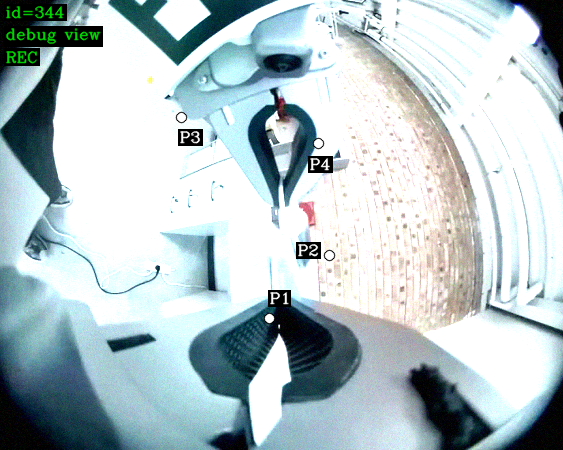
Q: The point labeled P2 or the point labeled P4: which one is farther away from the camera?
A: the point labeled P2
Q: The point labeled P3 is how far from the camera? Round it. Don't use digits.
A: ninety-eight centimetres
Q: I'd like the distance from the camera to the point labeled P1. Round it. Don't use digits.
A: nine centimetres
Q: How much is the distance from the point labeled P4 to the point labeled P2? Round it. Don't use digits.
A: ninety-seven centimetres
